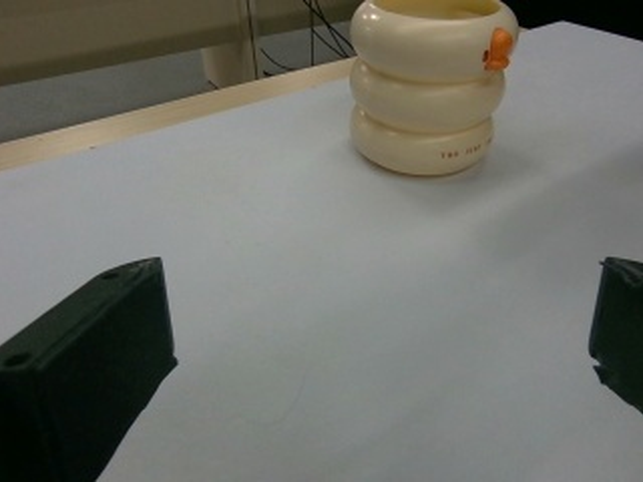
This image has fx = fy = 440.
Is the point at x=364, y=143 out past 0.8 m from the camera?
no
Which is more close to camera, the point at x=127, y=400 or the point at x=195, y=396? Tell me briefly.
The point at x=127, y=400 is closer.
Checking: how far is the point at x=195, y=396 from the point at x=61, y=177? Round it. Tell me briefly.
Close to 0.22 m.
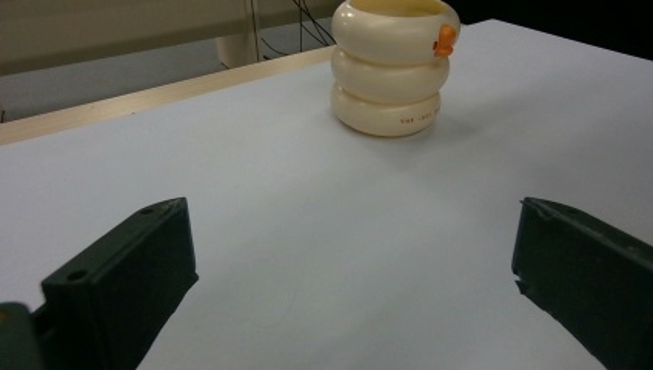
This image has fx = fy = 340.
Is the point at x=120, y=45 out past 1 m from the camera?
yes
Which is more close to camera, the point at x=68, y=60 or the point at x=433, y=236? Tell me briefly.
The point at x=433, y=236 is closer.
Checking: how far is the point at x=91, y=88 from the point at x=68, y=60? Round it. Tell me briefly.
Close to 0.59 m.
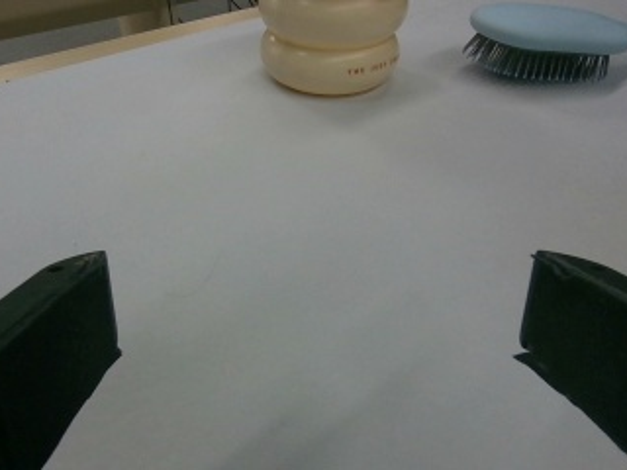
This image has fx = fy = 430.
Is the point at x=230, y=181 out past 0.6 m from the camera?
no
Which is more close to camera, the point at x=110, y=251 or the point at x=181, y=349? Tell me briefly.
The point at x=181, y=349 is closer.
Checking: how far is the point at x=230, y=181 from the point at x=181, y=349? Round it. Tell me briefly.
Close to 0.11 m.
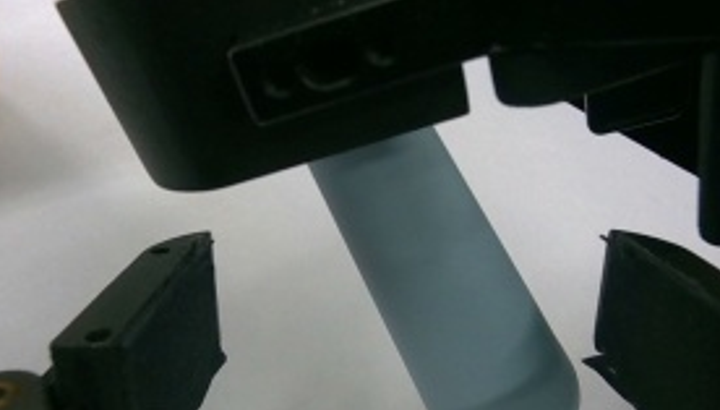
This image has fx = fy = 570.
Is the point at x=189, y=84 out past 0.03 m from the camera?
yes
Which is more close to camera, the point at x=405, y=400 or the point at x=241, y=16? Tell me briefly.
The point at x=241, y=16 is closer.
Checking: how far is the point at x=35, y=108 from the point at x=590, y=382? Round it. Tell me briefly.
Close to 0.25 m.
